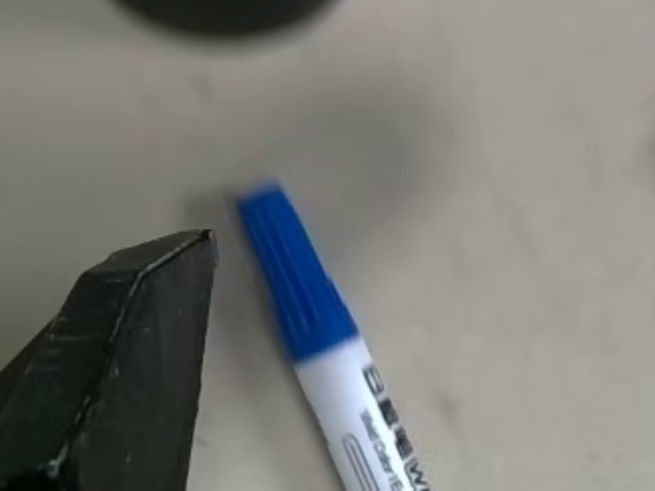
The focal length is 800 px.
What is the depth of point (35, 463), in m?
0.06
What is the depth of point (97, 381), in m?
0.07
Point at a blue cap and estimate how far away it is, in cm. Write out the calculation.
Location: (314, 318)
Endpoints: (254, 191), (326, 349)
Size in the image = √((326 - 254)² + (349 - 191)²) = 174 px
Physical size ≈ 3.3 cm
Distance from the camera = focal length · physical size / size in the image = 800 · 3.3 / 174 = 15.2 cm
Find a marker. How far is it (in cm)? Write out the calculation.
Location: (376, 459)
Endpoints: (317, 422), (387, 391)
Size in the image = √((387 - 317)² + (422 - 391)²) = 77 px
Physical size ≈ 1.3 cm
Distance from the camera = focal length · physical size / size in the image = 800 · 1.3 / 77 = 13.5 cm
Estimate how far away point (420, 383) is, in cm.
15.3
